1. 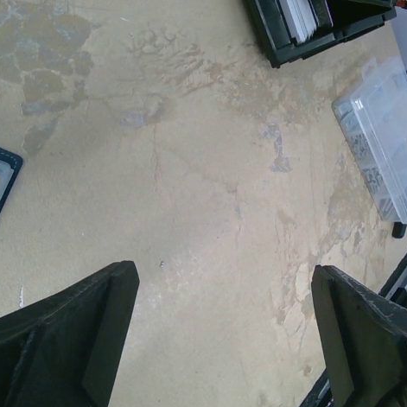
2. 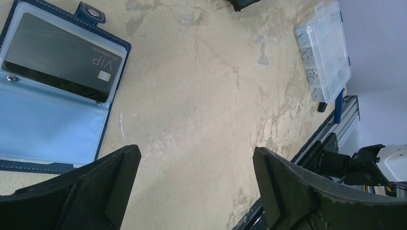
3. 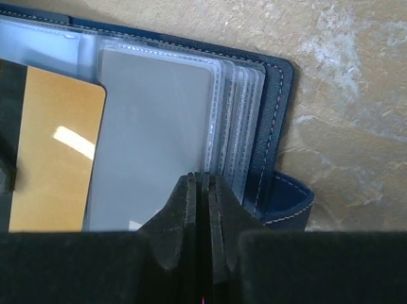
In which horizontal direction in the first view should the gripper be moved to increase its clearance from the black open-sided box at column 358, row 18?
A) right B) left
B)
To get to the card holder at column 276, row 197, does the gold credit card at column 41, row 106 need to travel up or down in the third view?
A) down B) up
A)
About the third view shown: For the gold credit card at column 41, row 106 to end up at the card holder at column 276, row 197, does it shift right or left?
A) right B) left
A)
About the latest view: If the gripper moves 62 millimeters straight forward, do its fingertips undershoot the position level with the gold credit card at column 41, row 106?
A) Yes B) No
B)
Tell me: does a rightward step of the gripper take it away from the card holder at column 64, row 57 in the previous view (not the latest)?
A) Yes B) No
A)
